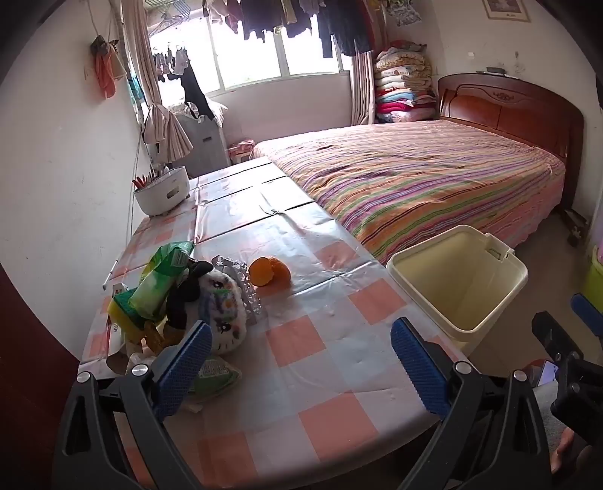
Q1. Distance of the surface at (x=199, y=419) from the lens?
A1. The depth is 18.2 centimeters.

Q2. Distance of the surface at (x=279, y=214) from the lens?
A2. The depth is 52.1 centimeters.

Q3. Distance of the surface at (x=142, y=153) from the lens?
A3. The depth is 124.4 centimeters.

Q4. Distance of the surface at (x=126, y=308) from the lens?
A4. The depth is 21.6 centimeters.

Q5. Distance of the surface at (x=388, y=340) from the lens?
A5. The depth is 23.2 centimeters.

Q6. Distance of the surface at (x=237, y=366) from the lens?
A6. The depth is 23.5 centimeters.

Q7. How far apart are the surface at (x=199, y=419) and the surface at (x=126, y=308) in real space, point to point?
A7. Looks like 15.5 centimeters.

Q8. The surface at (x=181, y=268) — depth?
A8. Maybe 22.7 centimeters.

